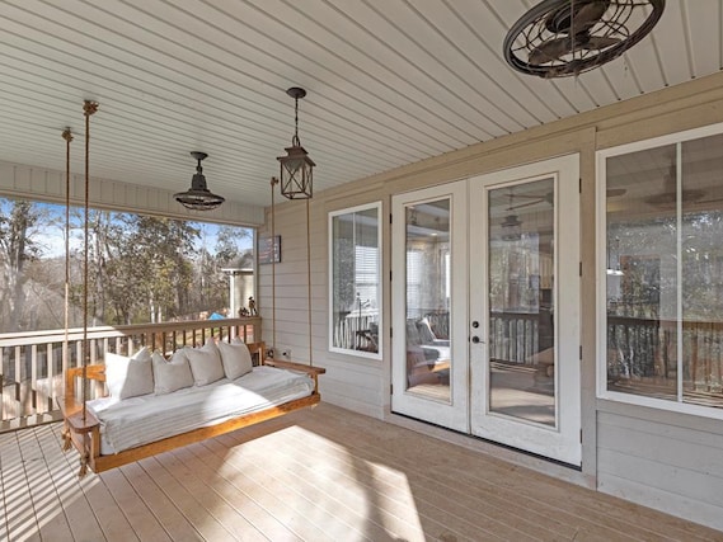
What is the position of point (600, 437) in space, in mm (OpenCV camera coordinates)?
(1699, 1187, 2822)

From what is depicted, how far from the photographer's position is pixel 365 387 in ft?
14.6

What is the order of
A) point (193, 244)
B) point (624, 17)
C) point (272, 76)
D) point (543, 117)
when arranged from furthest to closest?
point (193, 244)
point (543, 117)
point (272, 76)
point (624, 17)

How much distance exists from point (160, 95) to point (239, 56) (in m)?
0.77

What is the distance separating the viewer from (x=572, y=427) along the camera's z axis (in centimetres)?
296

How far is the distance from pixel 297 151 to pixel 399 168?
180 centimetres

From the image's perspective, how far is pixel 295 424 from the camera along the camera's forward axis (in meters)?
4.08

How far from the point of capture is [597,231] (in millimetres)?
2878

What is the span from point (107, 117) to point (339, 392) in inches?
145

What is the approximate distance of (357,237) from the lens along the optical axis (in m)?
4.62

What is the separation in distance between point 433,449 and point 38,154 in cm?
460

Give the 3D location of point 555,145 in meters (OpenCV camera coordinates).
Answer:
(1.53, -0.99, 3.10)

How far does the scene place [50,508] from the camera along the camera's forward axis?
8.12 ft

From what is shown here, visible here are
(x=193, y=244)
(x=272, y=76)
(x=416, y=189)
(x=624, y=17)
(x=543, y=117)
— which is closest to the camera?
(x=624, y=17)

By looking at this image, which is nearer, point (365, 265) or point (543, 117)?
point (543, 117)

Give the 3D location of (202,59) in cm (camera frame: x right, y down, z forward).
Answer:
(-88, -118, 210)

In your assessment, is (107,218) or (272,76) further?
(107,218)

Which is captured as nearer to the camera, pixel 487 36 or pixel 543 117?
pixel 487 36

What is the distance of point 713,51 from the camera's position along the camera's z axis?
2.18m

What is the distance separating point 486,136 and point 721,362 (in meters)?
2.25

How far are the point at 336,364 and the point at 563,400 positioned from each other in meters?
2.60

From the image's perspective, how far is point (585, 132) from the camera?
9.70 ft

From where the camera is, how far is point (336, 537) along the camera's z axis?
2.25 meters
